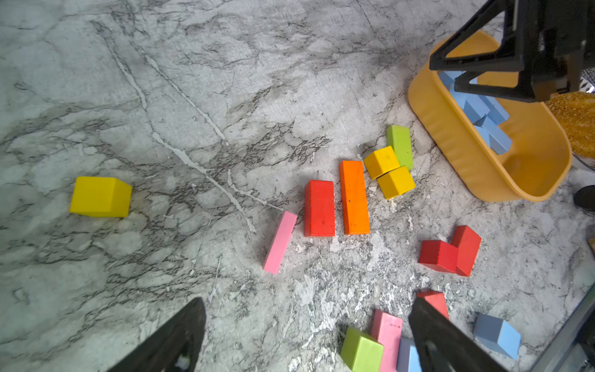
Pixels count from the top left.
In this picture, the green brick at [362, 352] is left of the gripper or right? Right
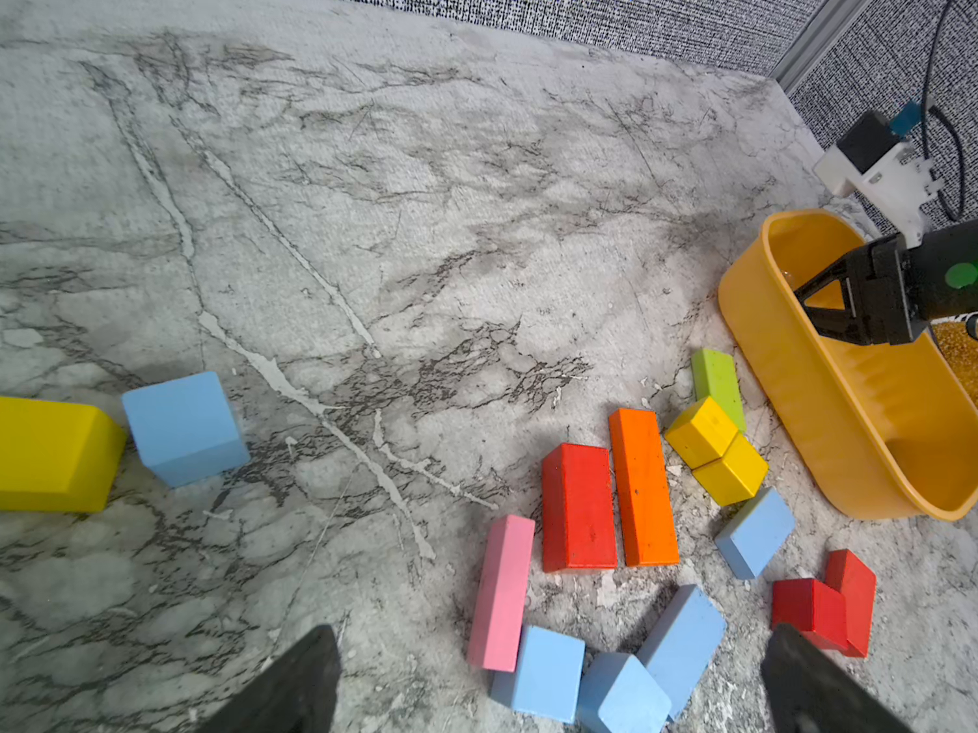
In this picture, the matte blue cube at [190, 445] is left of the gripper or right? Left
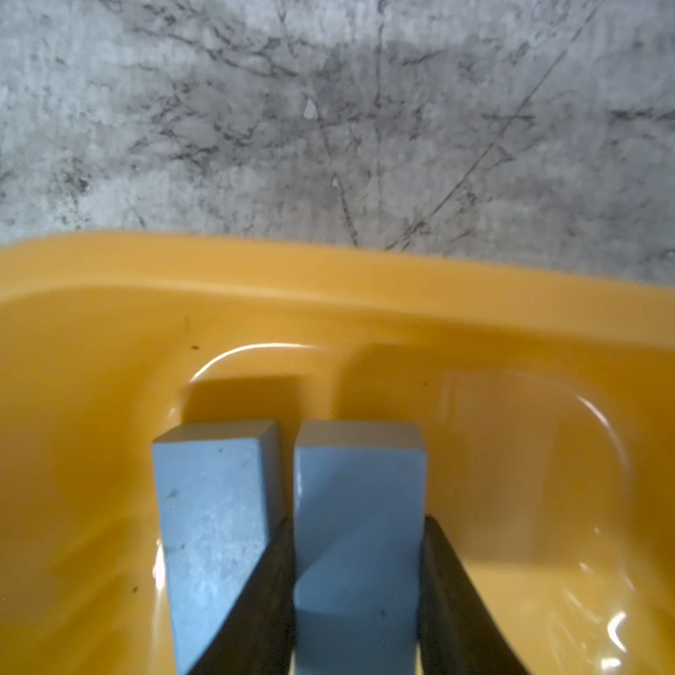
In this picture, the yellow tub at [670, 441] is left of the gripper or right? Right
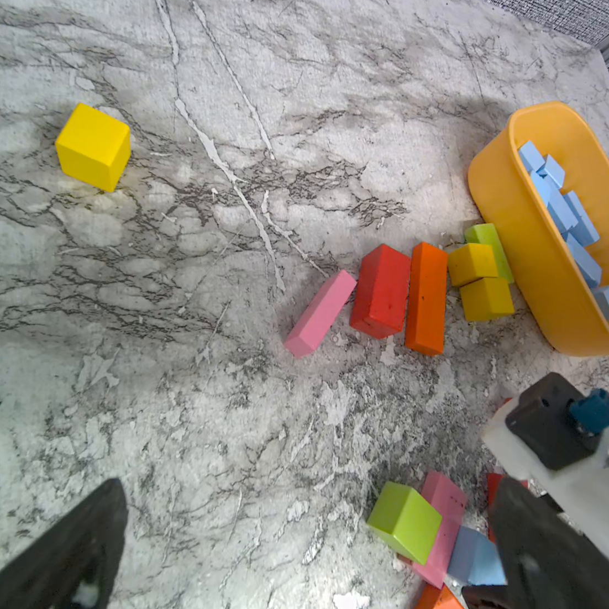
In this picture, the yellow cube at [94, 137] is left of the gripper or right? Left
